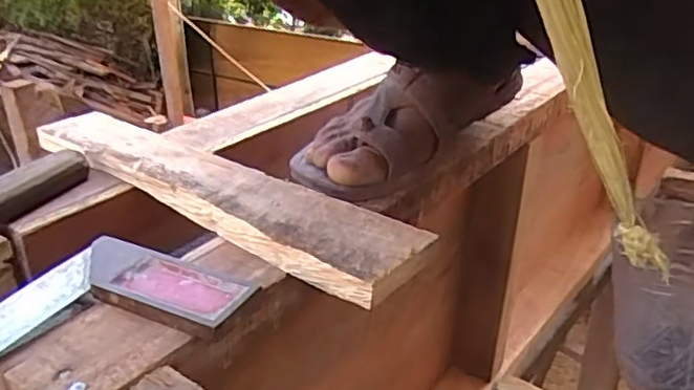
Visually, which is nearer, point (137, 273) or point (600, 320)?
point (137, 273)

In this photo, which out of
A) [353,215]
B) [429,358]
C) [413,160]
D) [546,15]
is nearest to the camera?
[546,15]

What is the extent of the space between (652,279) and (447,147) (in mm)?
174

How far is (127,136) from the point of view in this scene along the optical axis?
1.686ft

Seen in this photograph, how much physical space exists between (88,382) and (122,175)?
0.222 m

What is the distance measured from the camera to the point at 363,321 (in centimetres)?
61.1

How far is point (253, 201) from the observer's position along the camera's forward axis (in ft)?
1.381

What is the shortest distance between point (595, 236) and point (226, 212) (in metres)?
0.850

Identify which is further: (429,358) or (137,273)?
(429,358)

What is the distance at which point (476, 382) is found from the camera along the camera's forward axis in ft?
2.654

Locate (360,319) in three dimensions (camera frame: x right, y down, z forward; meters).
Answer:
(0.012, 0.117, 0.606)

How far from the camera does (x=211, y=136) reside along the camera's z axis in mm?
558

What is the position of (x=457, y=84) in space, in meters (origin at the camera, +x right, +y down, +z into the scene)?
(0.086, -0.086, 0.502)

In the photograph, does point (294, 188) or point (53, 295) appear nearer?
point (53, 295)

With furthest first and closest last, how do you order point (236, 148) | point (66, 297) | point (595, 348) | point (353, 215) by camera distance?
point (595, 348)
point (236, 148)
point (353, 215)
point (66, 297)

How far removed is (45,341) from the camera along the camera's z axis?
0.325m

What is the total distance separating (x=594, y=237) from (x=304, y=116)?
0.675 m

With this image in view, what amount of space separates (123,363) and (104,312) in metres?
0.046

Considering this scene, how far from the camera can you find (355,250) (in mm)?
372

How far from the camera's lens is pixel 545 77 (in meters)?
0.692

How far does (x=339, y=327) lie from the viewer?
584 millimetres

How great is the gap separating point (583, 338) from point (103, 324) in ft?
6.224

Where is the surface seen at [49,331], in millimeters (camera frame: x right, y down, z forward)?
(-152, 70, 331)
